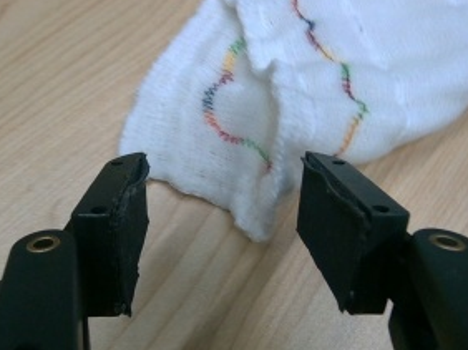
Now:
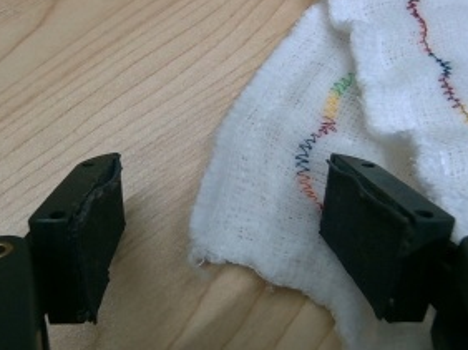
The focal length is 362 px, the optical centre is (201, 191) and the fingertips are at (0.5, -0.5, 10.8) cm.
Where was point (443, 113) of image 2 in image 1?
[308, 54]
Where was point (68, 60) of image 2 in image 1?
[19, 48]
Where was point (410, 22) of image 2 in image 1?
out of view
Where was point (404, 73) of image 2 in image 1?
[279, 31]
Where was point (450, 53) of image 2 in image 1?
[314, 15]
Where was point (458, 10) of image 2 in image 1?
out of view
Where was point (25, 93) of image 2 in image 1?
out of view
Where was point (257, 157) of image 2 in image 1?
[172, 102]
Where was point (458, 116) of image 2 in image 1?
[318, 55]
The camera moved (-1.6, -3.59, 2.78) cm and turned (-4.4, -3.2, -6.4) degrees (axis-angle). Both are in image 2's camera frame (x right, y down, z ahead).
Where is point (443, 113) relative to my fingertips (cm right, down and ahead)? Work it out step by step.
Same point in image 1: (308, 54)
Lens distortion: small
Corrected for the turn = (308, 54) rotated by (4.4, 3.2, 6.4) degrees = (351, 33)
Parallax in x = 351 − 443 = -92 px
Pixels from centre = 351 − 201 = 150 px
Depth = (focal length × move right − pixels from centre × move ahead) / parallax = (362 × (-1.6) − 150 × 2.78) / (-92) = (-579.2 − 417) / (-92) = -996.2 / (-92) = 10.8 cm
Right of the camera = (x − centre x) × depth / focal length = (443 − 201) × 10.8 / 362 = 7.2 cm
Down from the camera = (y − centre y) × depth / focal length = (113 − 191) × 10.8 / 362 = -2.3 cm
Offset = (right, down, depth) − fingertips = (7.2, -2.3, 10.8) − (0.5, -0.5, 10.8) = (6.7, -1.8, 0.0) cm
If I closed now, would that point be between the fingertips? no
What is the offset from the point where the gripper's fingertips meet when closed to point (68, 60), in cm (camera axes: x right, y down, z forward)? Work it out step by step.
Same point in image 1: (19, 48)
Lens distortion: small
Corrected for the turn = (19, 48) rotated by (4.4, 3.2, 6.4) degrees = (56, 0)
Parallax in y = 0 − 60 = -60 px
Pixels from centre = 0 − 191 = -191 px
Depth = (focal length × move down − pixels from centre × move ahead) / parallax = (362 × (-3.59) − (-191) × 2.78) / (-60) = (-1299.58 − (-530.98)) / (-60) = -768.6 / (-60) = 12.8 cm
Right of the camera = (x − centre x) × depth / focal length = (68 − 201) × 12.8 / 362 = -4.7 cm
Down from the camera = (y − centre y) × depth / focal length = (60 − 191) × 12.8 / 362 = -4.6 cm
Offset = (right, down, depth) − fingertips = (-4.7, -4.6, 12.8) − (0.5, -0.5, 10.8) = (-5.2, -4.1, 2.0) cm
If I closed now, would that point be between the fingertips? no
